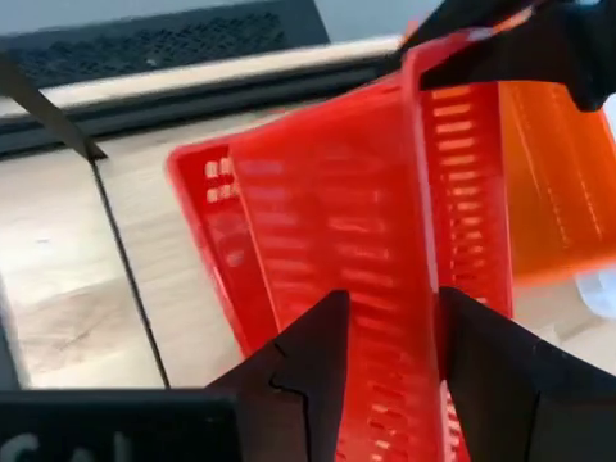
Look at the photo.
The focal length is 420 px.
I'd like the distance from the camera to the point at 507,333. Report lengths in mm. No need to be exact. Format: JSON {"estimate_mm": 74}
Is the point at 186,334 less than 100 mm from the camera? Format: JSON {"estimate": false}
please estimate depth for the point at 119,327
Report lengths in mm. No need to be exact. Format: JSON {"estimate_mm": 274}
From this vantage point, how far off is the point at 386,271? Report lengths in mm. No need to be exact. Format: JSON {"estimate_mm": 105}
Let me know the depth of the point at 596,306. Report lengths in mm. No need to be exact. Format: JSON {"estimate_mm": 274}
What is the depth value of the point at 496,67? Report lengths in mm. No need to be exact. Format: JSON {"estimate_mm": 119}
